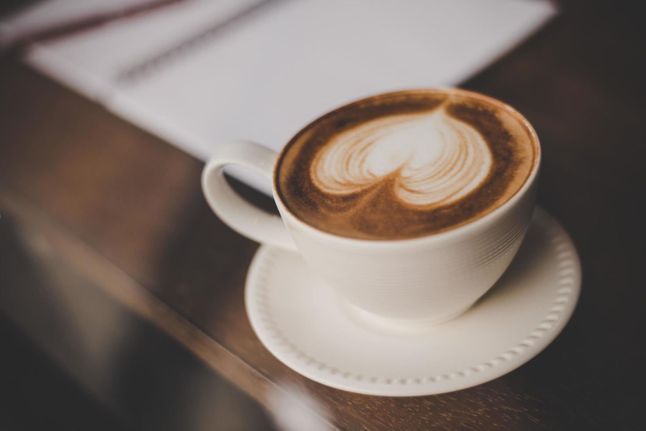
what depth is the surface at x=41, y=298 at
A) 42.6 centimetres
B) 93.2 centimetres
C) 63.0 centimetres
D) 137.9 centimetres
A)
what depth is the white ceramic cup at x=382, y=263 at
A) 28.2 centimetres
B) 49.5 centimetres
A)
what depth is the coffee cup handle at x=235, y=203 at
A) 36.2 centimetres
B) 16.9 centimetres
A)
